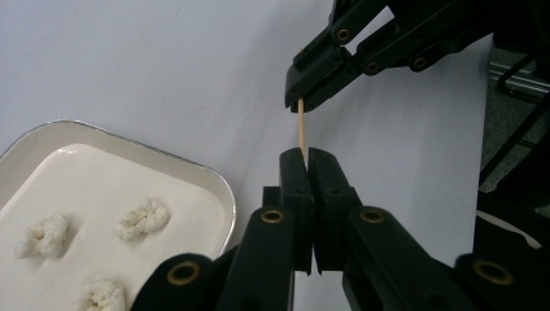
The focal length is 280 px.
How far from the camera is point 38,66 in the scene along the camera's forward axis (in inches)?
9.00

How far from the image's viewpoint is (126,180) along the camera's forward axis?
0.178 metres

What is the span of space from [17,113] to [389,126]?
0.270 m

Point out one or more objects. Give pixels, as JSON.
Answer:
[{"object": "thin wooden skewer", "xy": [301, 126]}]

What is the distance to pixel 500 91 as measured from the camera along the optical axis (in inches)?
35.93

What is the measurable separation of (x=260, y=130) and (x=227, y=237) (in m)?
0.079

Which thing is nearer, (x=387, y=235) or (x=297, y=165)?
(x=387, y=235)

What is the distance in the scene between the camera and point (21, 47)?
9.40 inches

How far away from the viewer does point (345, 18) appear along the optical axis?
12.7 cm

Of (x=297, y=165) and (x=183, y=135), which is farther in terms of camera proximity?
(x=183, y=135)

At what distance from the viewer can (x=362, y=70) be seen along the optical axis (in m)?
0.143

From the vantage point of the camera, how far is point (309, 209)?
0.075m

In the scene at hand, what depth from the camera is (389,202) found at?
168 mm

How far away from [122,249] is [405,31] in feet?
0.610

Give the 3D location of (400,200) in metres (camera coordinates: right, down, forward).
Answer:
(0.075, 0.027, 0.169)

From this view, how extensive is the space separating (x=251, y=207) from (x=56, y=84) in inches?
7.34

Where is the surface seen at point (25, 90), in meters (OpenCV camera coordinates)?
(-0.195, -0.051, 0.218)
